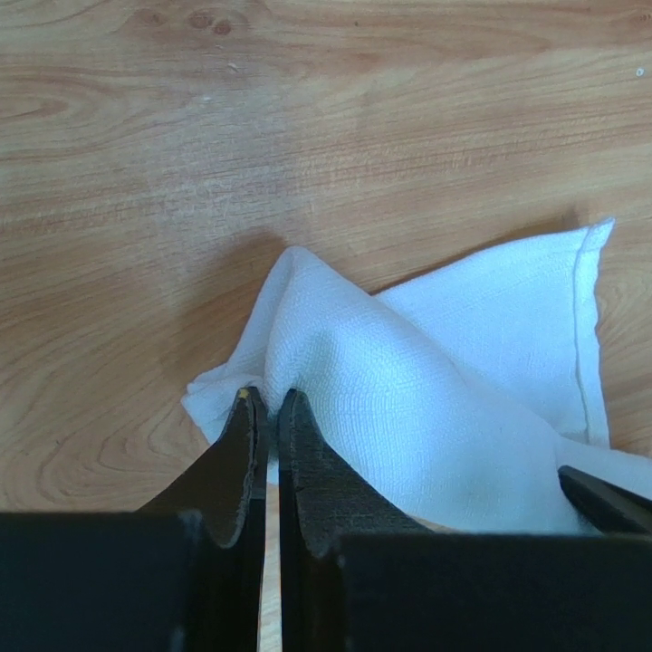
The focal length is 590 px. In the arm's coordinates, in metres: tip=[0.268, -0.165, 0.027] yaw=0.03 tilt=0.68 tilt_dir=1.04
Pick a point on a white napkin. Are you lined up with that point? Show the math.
White napkin: at (445, 368)
Where the gripper would land, going straight down: (255, 387)
Error right in the picture ≈ 0.056 m
Error up in the picture ≈ 0.001 m
Picture right, in the arm's axes = (cos(yaw), sin(yaw)) = (cos(0.03), sin(0.03)) = (1.000, 0.030)
Picture up, in the arm's axes = (-sin(yaw), cos(yaw)) = (-0.030, 1.000)
Move = error right · picture right + error up · picture up = 0.056 · (1.000, 0.030) + 0.001 · (-0.030, 1.000) = (0.056, 0.003) m
New position = tip + move = (0.268, -0.165) + (0.056, 0.003) = (0.324, -0.162) m
Length of the move = √(0.056² + 0.003²) = 0.056 m
Lined up (within 0.02 m)? 0.056 ≥ 0.02, so no
